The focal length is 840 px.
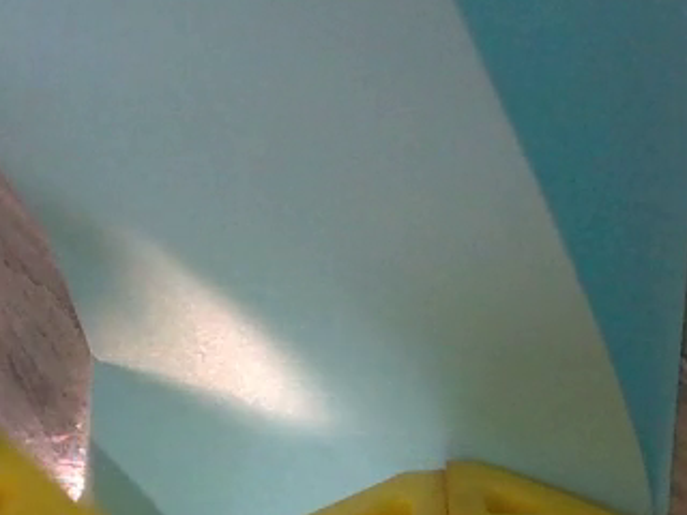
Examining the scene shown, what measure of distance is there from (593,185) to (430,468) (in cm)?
4.2

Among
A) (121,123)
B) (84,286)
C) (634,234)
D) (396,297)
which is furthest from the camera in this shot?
(84,286)

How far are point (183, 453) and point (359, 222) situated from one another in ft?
0.200

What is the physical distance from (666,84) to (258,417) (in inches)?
2.94

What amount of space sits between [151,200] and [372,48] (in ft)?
0.158

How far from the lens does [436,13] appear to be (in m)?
0.076

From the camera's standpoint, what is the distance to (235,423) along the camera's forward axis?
0.401 feet

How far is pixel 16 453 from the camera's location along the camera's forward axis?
0.129m

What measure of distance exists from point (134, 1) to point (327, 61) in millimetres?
33

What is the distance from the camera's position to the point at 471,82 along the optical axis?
7.6 centimetres

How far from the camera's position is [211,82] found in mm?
101

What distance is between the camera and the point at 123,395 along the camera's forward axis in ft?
0.471

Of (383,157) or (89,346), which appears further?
(89,346)

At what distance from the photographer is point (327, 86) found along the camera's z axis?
0.290 feet

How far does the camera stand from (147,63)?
109 millimetres

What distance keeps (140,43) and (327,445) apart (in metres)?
0.056

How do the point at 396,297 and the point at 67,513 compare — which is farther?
the point at 67,513

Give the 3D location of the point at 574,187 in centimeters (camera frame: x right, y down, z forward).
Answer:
(2.0, -0.6, 7.2)

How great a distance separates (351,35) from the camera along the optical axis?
0.276 ft

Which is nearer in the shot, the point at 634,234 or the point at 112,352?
the point at 634,234

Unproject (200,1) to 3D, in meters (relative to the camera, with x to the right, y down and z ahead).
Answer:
(-0.017, -0.030, 0.098)

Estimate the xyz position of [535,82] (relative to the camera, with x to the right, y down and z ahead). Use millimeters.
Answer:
(17, -15, 71)

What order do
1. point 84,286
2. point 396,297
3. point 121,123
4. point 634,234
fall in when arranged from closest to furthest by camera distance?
point 634,234 → point 396,297 → point 121,123 → point 84,286
